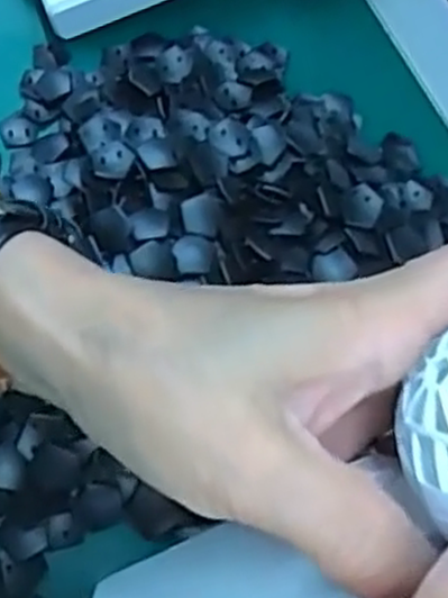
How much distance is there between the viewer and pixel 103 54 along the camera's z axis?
38.6 centimetres

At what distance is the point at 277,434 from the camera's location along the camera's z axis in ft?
0.625

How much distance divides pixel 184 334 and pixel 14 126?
0.210 m

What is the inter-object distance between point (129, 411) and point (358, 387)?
0.054 m

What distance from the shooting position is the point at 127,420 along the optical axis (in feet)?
0.637

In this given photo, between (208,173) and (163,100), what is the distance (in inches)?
1.76

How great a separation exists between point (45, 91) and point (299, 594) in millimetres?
252

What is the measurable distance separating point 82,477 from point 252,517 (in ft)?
0.461

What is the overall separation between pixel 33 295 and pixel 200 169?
147 millimetres

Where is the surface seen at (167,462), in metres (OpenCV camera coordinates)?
(-0.014, 0.036, 0.192)

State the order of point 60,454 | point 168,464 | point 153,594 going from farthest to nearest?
point 60,454 > point 153,594 > point 168,464

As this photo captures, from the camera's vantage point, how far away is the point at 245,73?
382 millimetres

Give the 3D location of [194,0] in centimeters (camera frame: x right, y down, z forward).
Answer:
(-1.4, -15.2, 39.5)

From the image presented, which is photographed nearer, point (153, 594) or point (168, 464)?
point (168, 464)

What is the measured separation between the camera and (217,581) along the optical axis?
0.241 meters

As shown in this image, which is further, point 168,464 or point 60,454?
point 60,454

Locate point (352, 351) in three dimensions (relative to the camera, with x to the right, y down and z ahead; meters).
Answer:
(0.029, 0.011, 0.197)

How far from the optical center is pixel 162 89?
14.33 inches

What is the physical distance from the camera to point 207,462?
18.8 centimetres

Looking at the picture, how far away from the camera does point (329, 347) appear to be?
0.646ft

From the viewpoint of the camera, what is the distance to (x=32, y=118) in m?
0.371

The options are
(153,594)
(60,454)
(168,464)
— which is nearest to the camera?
(168,464)
